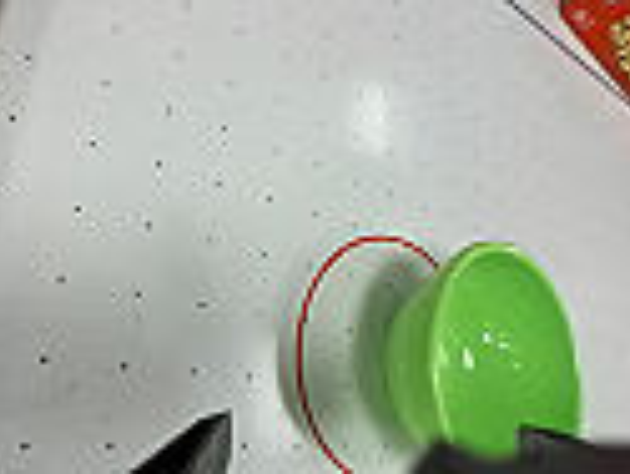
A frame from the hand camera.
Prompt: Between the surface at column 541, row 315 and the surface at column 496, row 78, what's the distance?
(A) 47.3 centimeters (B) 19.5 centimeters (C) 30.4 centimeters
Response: (B)

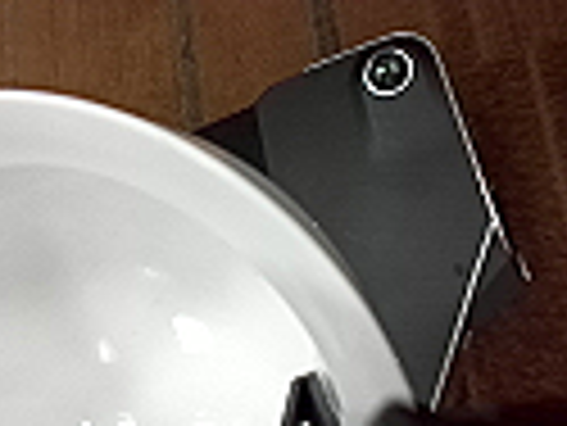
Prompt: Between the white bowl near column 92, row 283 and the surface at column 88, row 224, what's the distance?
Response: 2.5 centimeters.

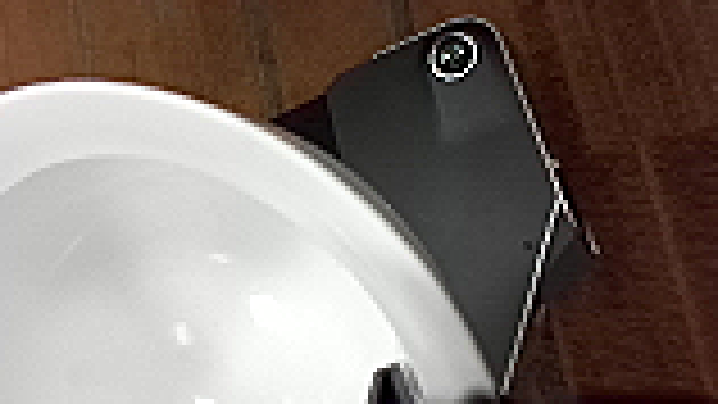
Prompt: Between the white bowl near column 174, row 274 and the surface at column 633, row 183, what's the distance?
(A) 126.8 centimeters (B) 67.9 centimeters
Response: (B)

